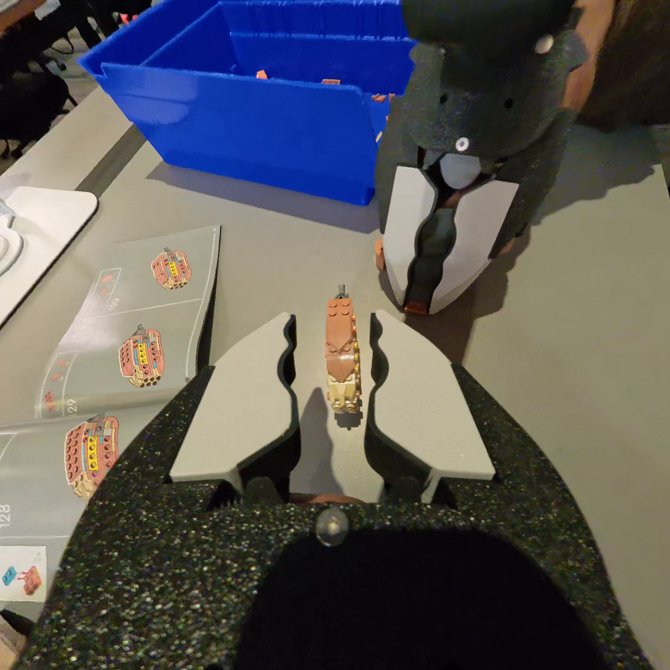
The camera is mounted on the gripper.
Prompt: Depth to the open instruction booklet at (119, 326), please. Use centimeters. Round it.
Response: 24 cm

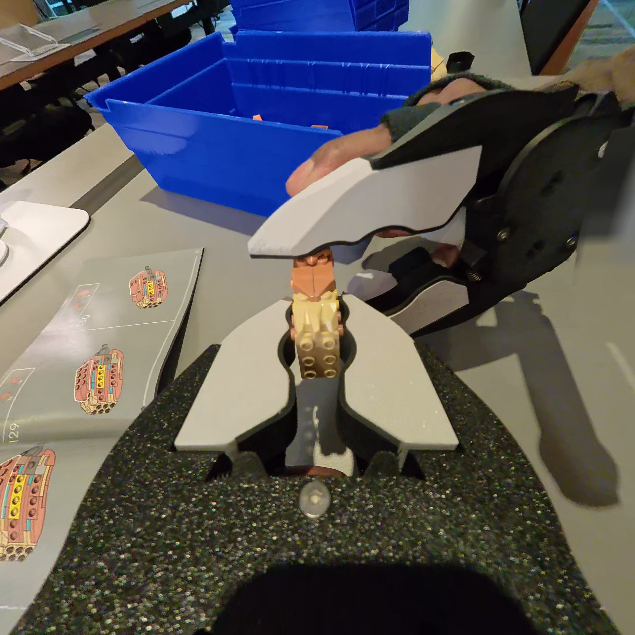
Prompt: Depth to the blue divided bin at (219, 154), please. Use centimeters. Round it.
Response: 24 cm

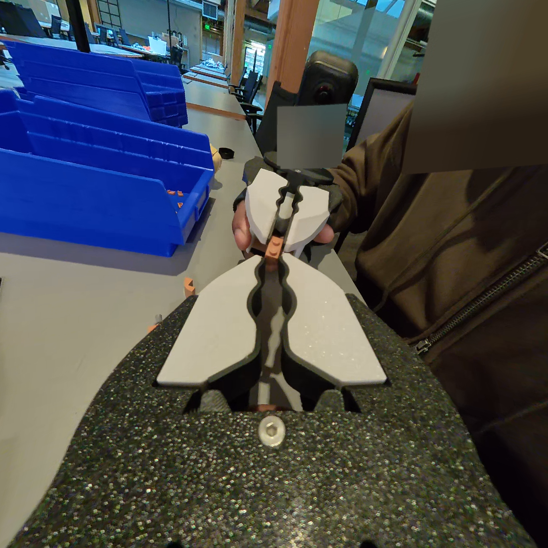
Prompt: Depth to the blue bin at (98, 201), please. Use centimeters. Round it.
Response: 23 cm

